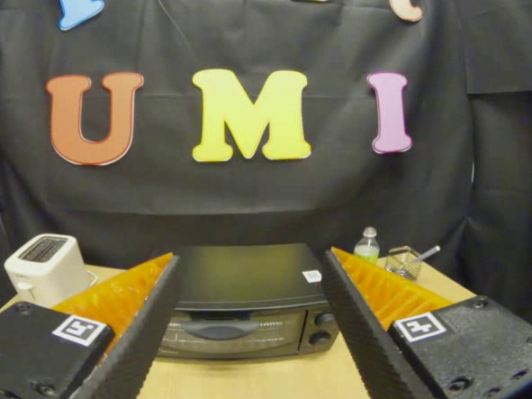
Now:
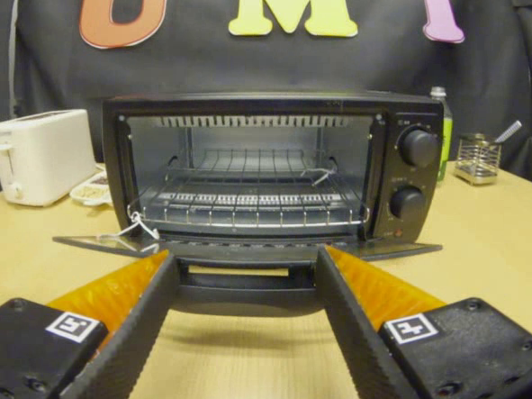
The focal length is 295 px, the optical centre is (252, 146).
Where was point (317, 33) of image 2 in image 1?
[273, 158]
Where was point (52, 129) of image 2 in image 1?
[60, 271]
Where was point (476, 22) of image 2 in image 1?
[427, 120]
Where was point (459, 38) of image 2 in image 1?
[406, 146]
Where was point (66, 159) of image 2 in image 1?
[70, 284]
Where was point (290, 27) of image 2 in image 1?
[249, 153]
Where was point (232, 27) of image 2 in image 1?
[196, 154]
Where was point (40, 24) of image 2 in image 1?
[11, 127]
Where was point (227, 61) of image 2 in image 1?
[192, 186]
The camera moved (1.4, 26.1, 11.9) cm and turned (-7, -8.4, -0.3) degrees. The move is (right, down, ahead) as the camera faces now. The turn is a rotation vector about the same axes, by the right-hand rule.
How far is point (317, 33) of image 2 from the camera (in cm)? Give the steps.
In image 1: (273, 158)
Lens distortion: too large to triangulate
Depth by eye ≈ 68.1 cm
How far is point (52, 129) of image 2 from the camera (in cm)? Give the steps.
In image 1: (60, 271)
Lens distortion: too large to triangulate
Depth by eye ≈ 41.3 cm
